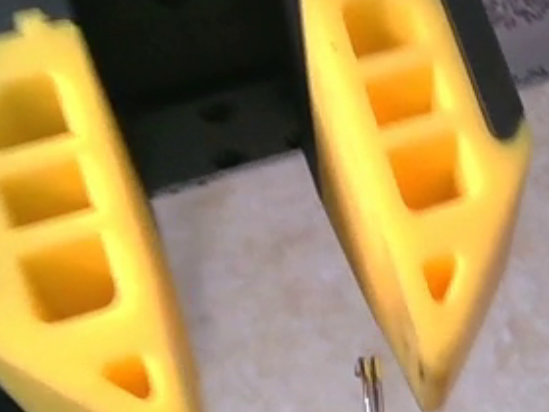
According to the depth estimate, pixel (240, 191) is 31.9 inches from the camera.
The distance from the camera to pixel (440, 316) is 3.9 inches.
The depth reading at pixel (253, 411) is 24.3 inches.
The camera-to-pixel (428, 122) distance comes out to 4.2 inches.
